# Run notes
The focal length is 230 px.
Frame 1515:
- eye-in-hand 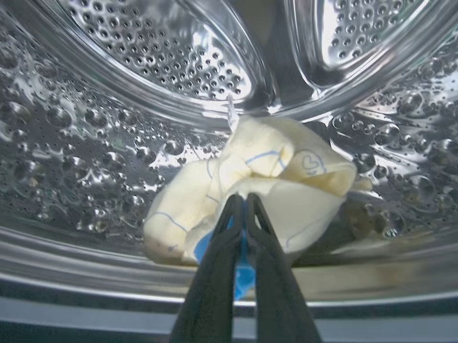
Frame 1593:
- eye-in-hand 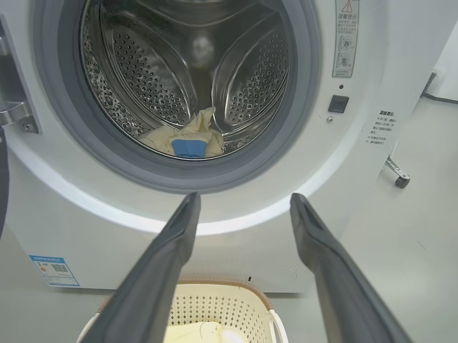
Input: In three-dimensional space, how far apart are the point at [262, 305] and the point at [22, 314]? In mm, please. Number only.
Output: 473
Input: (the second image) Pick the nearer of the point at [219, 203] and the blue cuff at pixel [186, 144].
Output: point at [219, 203]
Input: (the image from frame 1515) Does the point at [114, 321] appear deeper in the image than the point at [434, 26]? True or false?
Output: False
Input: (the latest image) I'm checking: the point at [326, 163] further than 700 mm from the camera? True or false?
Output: False
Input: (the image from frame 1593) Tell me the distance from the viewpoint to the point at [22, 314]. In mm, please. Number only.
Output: 471
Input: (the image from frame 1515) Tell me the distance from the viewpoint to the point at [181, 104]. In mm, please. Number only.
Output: 316
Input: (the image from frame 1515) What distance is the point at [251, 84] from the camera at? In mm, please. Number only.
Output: 301
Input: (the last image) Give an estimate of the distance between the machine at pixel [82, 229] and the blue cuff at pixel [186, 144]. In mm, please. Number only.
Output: 222
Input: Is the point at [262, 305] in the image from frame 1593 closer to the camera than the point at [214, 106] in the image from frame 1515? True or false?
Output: False
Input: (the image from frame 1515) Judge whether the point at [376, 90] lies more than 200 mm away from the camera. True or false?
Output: True
